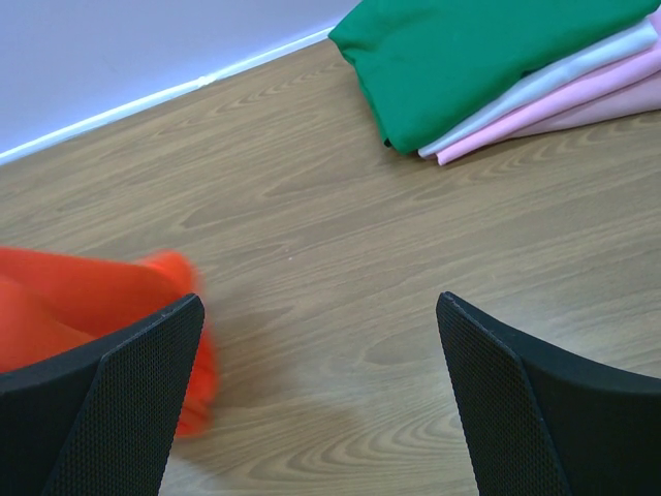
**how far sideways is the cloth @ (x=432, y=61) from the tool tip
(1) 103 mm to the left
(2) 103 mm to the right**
(2)

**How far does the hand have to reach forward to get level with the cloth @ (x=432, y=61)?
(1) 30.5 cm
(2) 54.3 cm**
(1)

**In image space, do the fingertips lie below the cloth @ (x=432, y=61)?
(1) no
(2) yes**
(2)

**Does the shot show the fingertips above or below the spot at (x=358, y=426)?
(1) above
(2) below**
(1)

